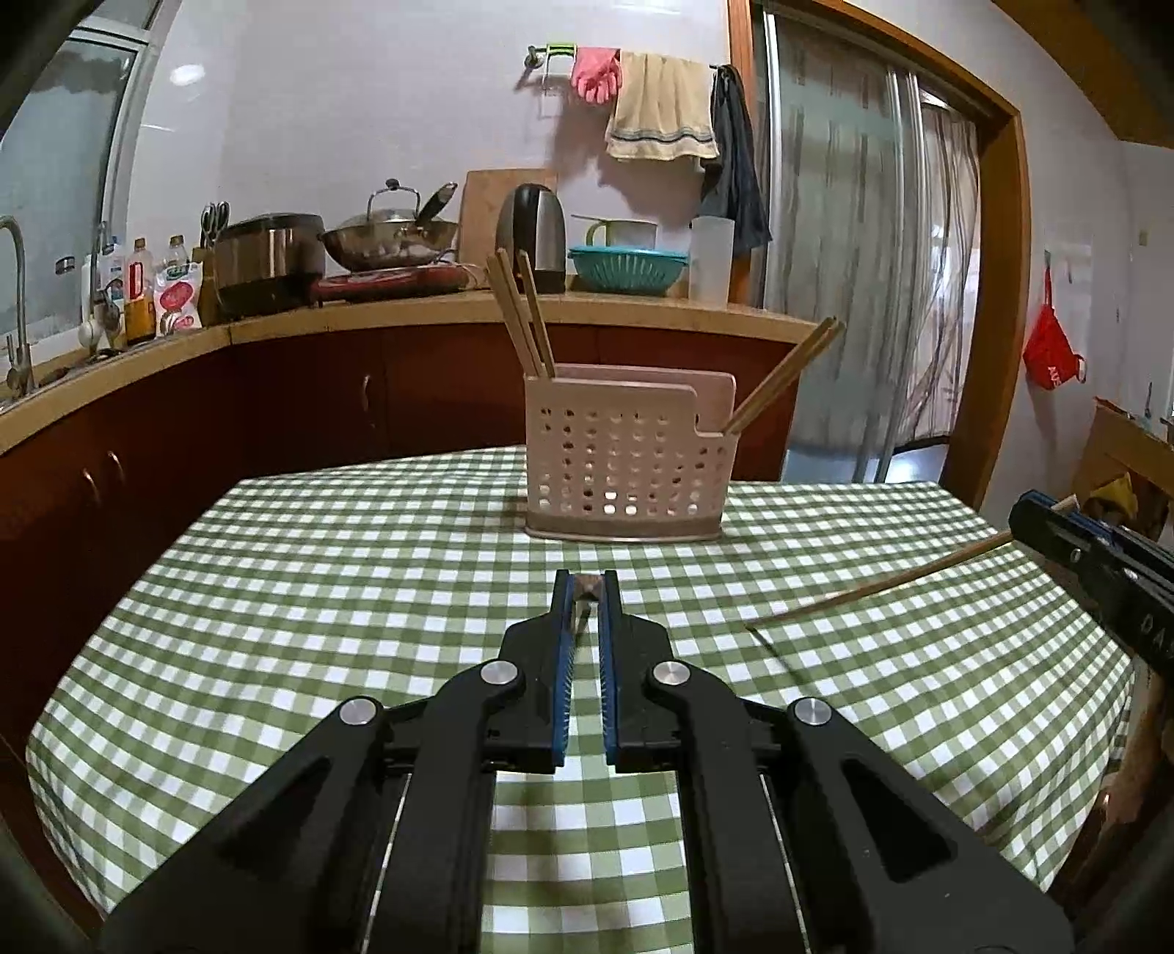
The true width of the pale perforated utensil basket located at (629, 455) is 7.1 inches.
